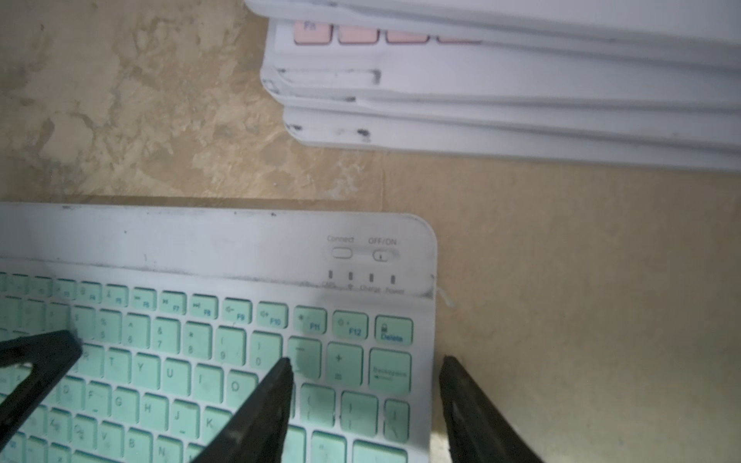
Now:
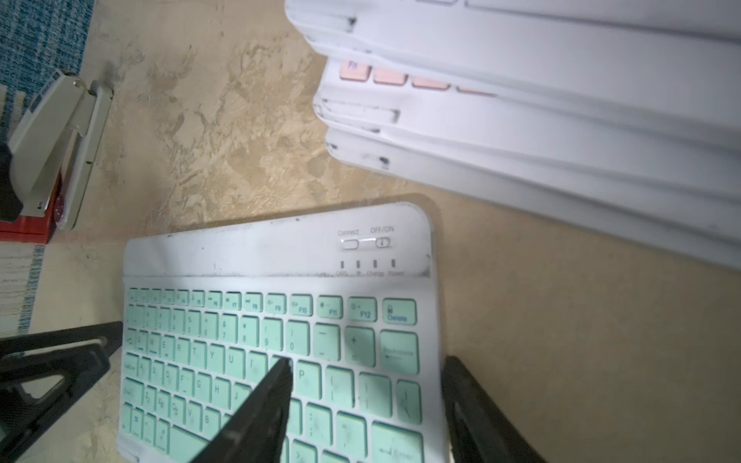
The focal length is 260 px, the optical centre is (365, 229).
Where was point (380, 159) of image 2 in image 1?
[358, 131]
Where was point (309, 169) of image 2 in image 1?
[265, 158]
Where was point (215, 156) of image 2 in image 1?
[120, 167]
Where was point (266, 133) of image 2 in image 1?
[195, 125]
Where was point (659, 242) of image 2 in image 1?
[632, 162]
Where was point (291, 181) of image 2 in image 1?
[243, 176]
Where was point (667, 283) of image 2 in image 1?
[641, 196]
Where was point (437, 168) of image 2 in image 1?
[424, 131]
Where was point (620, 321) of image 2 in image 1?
[613, 239]
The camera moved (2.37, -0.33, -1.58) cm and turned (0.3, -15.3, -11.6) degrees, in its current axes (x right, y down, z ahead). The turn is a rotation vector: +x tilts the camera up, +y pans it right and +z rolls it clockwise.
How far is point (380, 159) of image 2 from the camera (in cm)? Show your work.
Same point in image 1: (358, 131)
Lens distortion: small
Without the rotation = (358, 131) rotated by (-0.3, 15.3, 11.6) degrees = (449, 137)
Disparity in x = 449 - 380 = 69 px
Pixels from centre = 449 - 365 = 84 px
Depth = (focal length × move right - pixels from centre × move ahead) / disparity = (260 × 2.37 - 84 × (-1.58)) / 69 = (616.2 - (-132.72)) / 69 = 748.92 / 69 = 10.9 cm
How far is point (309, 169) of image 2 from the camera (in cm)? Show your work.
Same point in image 1: (265, 158)
Lens distortion: small
Without the rotation = (265, 158) rotated by (-0.3, 15.3, 11.6) degrees = (353, 153)
Disparity in x = 353 - 309 = 44 px
Pixels from centre = 353 - 365 = -12 px
Depth = (focal length × move right - pixels from centre × move ahead) / disparity = (260 × 2.37 - (-12) × (-1.58)) / 44 = (616.2 - 18.96) / 44 = 597.24 / 44 = 13.6 cm
